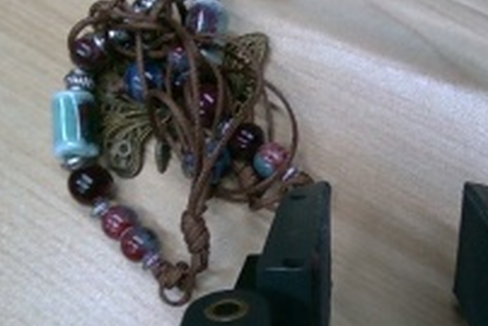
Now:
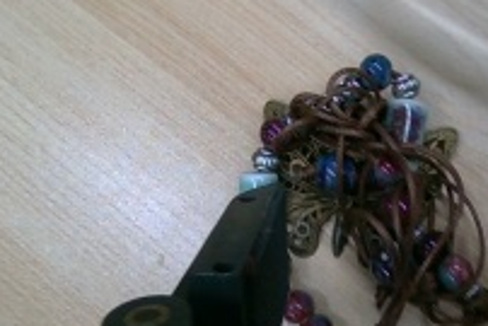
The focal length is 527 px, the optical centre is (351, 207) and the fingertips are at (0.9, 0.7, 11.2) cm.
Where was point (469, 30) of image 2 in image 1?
out of view
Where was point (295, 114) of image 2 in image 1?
[93, 23]
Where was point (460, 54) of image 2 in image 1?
out of view
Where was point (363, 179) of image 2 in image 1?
[167, 78]
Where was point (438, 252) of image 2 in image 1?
[251, 142]
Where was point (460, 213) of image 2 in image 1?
[274, 108]
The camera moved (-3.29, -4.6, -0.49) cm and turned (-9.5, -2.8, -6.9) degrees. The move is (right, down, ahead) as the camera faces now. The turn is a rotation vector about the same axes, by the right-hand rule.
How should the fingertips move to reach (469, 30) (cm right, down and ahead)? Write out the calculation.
Same point in image 1: out of view, so can't triangulate
Estimated depth: about 12.8 cm
Right of the camera = (x - centre x) * depth / focal length = (469 - 351) * 12.8 / 527 = 2.9 cm
Down from the camera = (y - centre y) * depth / focal length = (30 - 207) * 12.8 / 527 = -4.3 cm
Offset = (right, down, depth) - fingertips = (2.9, -4.3, 12.8) - (0.9, 0.7, 11.2) = (2.0, -5.0, 1.6) cm
If I closed now, would that point be between the fingertips? no
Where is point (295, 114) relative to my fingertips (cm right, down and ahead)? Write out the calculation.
Same point in image 1: (93, 23)
Lens distortion: small
Corrected for the turn = (93, 23) rotated by (9.5, 2.8, 6.9) degrees = (135, -107)
Parallax in y = -107 - 114 = -221 px
Pixels from centre = -107 - 207 = -314 px
Depth = (focal length * move down - pixels from centre * move ahead) / parallax = (527 * (-4.6) - (-314) * (-0.49)) / (-221) = (-2424.2 - 153.86) / (-221) = -2578.06 / (-221) = 11.7 cm
Right of the camera = (x - centre x) * depth / focal length = (295 - 351) * 11.7 / 527 = -1.2 cm
Down from the camera = (y - centre y) * depth / focal length = (114 - 207) * 11.7 / 527 = -2.1 cm
Offset = (right, down, depth) - fingertips = (-1.2, -2.1, 11.7) - (0.9, 0.7, 11.2) = (-2.1, -2.8, 0.5) cm
If I closed now, would that point be between the fingertips? no
